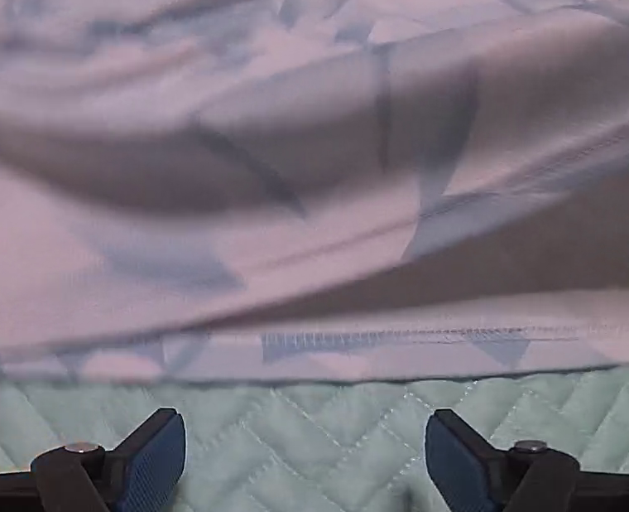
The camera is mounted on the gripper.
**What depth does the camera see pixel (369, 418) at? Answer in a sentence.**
The camera sees pixel (369, 418) at a depth of 18.8 centimeters.

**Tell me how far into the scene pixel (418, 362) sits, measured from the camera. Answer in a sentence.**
The depth of pixel (418, 362) is 20.1 centimeters.

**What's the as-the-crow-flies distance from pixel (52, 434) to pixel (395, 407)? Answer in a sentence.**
The real-world distance between pixel (52, 434) and pixel (395, 407) is approximately 10.7 centimeters.

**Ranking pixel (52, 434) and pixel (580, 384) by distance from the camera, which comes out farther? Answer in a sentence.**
Comparing pixel (52, 434) with pixel (580, 384), the object at greater depth is pixel (580, 384).

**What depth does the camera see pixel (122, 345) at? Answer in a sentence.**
The camera sees pixel (122, 345) at a depth of 18.9 centimeters.

